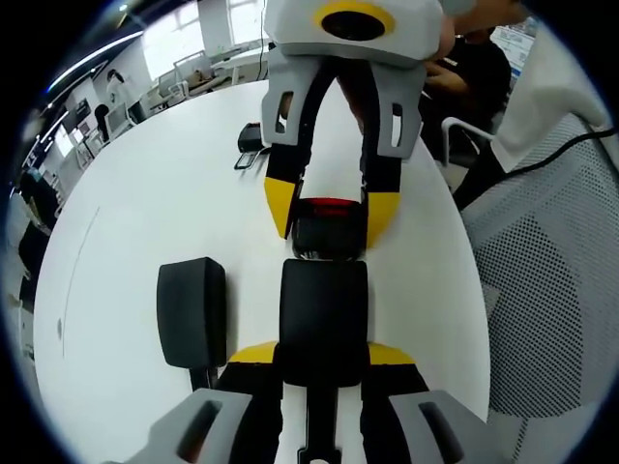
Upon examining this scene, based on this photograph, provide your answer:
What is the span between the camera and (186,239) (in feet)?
0.530

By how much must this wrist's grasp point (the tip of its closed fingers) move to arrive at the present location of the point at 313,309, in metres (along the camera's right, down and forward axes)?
(-0.006, -0.026, -0.014)

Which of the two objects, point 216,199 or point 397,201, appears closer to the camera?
point 397,201

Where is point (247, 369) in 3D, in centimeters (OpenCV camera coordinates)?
(-3.1, 5.4, 7.4)

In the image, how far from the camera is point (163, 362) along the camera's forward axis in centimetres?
10.9

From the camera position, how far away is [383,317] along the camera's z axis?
0.130 m

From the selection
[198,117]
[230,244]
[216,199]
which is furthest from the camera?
[198,117]

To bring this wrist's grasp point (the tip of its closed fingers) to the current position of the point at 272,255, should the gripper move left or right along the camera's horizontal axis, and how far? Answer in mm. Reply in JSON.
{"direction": "left", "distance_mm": 38}

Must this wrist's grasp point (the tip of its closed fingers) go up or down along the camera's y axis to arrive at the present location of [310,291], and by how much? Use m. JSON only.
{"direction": "up", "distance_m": 0.035}

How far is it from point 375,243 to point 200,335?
0.465 feet

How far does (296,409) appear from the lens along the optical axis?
0.329ft

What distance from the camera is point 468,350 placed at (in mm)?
112

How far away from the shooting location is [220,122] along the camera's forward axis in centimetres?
27.3

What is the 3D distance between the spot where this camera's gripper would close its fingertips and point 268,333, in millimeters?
38

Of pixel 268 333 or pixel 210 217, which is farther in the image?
pixel 210 217

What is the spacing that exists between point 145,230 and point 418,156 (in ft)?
1.100

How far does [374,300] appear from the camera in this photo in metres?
0.136

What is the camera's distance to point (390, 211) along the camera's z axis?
0.416 ft

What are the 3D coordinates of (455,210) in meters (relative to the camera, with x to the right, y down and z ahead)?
(0.141, -0.037, 0.176)

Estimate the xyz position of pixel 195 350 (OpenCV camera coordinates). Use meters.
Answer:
(-0.075, 0.064, 0.098)

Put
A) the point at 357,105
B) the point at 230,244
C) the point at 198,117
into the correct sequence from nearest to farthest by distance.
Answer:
the point at 357,105
the point at 230,244
the point at 198,117

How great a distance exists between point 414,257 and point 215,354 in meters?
0.160

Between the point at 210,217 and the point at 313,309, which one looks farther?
the point at 210,217

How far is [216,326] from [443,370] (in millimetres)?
160

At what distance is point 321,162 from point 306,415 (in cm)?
22.4

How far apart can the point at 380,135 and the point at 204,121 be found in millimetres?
348

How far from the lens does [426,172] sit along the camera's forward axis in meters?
0.202
